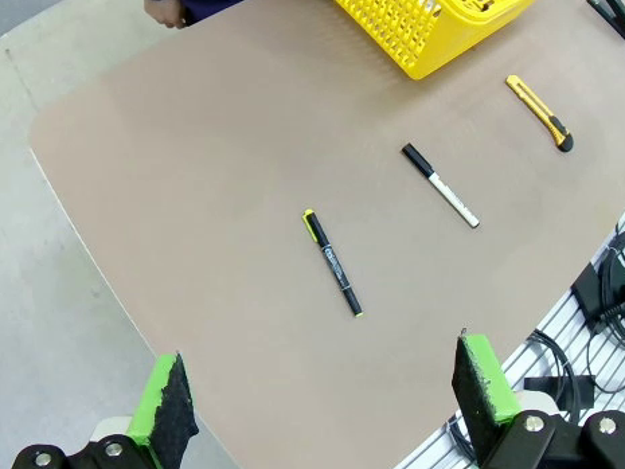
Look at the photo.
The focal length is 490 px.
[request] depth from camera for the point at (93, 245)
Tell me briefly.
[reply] About 50.8 cm from the camera.
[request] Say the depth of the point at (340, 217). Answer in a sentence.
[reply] The depth is 57.1 cm.
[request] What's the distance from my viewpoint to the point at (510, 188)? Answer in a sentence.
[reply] The depth is 62.6 cm.
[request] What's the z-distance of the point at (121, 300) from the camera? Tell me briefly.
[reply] Looks like 49.9 cm.
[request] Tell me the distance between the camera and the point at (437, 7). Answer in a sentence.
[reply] It's about 67.5 cm away.
